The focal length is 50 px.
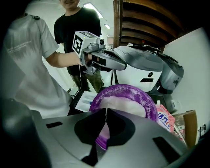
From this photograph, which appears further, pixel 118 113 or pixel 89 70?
pixel 89 70

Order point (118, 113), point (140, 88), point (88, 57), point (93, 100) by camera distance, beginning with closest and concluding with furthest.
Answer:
point (118, 113), point (93, 100), point (88, 57), point (140, 88)

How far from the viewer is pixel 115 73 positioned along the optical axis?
1.953ft

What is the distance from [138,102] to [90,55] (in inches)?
8.67

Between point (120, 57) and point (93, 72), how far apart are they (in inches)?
4.61

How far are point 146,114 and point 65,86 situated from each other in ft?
5.322

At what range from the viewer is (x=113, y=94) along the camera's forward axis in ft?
0.549

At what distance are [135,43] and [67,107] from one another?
6.338 ft

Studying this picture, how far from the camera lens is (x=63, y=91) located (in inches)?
10.42

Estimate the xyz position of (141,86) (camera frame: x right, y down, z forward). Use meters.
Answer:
(0.361, 0.026, 0.444)

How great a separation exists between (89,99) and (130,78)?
38.7 cm

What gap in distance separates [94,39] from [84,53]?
6.0 cm

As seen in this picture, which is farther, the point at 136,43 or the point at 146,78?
the point at 136,43

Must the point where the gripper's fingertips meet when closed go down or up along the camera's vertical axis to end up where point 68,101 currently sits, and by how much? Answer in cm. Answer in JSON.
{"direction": "down", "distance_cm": 6.6}

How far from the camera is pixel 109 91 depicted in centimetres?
15.1

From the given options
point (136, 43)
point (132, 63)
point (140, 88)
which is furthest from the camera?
point (136, 43)

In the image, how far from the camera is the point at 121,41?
114.9 cm

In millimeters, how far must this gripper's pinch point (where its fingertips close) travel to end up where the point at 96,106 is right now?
28

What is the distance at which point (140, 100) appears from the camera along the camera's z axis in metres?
0.139

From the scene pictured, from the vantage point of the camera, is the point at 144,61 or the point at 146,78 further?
the point at 146,78

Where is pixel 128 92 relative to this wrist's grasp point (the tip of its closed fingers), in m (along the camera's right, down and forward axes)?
(0.083, -0.021, 0.055)

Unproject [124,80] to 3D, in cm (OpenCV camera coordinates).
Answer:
(17.6, -3.3, 46.9)

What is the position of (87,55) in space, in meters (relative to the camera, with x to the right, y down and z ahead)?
(-0.061, -0.093, 0.143)

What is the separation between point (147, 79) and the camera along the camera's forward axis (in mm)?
381

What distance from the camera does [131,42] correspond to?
1.103 m

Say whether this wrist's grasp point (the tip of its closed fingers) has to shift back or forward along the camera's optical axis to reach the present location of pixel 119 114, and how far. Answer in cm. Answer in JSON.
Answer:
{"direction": "back", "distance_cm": 2.9}

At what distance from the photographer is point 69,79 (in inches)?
47.44
